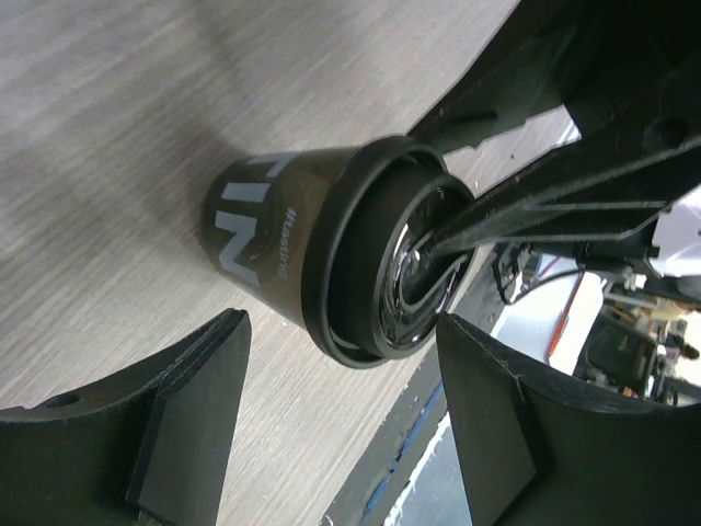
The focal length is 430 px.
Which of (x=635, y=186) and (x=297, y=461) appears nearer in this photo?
(x=635, y=186)

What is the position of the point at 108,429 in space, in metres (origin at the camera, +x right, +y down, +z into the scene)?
(-0.035, 0.024, 0.062)

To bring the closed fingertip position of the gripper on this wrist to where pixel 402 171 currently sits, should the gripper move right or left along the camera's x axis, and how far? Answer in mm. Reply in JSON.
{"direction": "right", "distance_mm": 20}

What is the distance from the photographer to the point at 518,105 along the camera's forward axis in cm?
16.8

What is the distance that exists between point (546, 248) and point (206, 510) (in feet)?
1.643

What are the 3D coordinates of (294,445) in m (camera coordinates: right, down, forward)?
(-0.040, 0.124, 0.296)

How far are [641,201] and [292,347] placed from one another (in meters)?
0.201

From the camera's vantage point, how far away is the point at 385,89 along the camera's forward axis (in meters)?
0.285

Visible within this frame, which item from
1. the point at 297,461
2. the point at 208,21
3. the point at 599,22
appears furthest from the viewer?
the point at 297,461

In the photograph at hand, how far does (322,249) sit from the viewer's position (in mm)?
131

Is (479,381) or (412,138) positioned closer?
(479,381)

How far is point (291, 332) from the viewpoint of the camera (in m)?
0.270

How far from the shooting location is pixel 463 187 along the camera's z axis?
0.159 m

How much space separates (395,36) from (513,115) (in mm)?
146

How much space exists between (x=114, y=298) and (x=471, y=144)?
6.51 inches

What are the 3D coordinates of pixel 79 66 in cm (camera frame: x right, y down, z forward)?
(-9.8, -7.2, 15.4)

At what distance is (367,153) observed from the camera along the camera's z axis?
0.138 metres

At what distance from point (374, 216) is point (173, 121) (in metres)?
0.108

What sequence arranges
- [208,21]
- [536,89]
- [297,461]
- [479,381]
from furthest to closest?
[297,461]
[208,21]
[536,89]
[479,381]

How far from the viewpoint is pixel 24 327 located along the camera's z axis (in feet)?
0.522

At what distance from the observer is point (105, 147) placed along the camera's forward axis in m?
0.166

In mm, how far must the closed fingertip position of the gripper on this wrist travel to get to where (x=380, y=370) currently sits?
224

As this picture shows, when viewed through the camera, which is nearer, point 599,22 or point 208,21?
point 599,22

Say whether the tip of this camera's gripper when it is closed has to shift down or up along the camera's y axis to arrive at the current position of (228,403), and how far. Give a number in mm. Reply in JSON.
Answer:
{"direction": "down", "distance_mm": 21}

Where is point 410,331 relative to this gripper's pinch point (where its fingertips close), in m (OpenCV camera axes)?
(0.026, 0.007, 0.014)

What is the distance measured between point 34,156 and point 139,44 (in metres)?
0.059

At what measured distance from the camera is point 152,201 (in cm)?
18.5
